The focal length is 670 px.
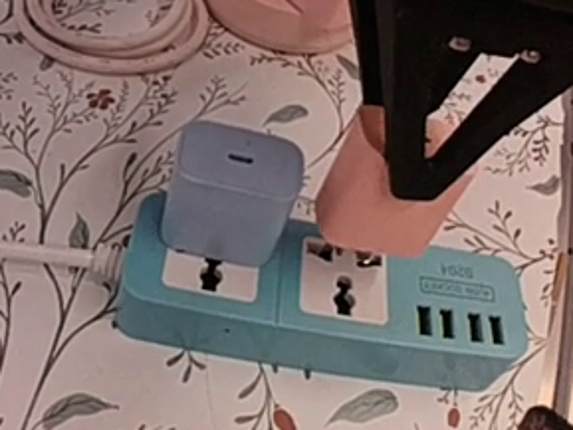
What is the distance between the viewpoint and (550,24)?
15.3 cm

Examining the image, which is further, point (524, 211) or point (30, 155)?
point (524, 211)

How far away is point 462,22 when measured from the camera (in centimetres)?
15.2

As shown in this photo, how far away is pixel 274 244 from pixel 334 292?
0.03 m

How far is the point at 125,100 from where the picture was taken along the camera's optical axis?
0.32 meters

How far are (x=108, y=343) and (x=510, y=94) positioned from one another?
0.543ft

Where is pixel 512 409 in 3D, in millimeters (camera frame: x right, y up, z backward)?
(96, -84, -271)

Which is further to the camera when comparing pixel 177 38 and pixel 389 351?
pixel 177 38

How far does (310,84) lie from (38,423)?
22.7 centimetres

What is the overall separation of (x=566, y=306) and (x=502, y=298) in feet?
0.23

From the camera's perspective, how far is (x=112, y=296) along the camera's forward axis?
0.26 m

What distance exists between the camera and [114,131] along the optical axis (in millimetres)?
307

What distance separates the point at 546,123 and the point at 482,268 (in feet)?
0.55

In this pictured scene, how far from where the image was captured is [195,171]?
0.695 ft

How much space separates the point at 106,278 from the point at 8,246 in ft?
0.13

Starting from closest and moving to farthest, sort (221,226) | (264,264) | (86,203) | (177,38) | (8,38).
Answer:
(221,226) → (264,264) → (86,203) → (8,38) → (177,38)

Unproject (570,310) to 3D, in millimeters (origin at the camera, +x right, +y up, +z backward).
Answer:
(139, -50, -314)

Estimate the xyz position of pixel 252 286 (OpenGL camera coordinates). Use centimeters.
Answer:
(-1.2, -2.5, -24.1)

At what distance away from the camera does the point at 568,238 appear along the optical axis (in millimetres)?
344

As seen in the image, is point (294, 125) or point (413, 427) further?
point (294, 125)

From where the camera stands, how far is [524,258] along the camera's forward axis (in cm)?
32.4

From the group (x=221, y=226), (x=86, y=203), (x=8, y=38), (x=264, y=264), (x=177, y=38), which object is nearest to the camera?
(x=221, y=226)

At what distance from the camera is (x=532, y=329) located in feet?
0.98
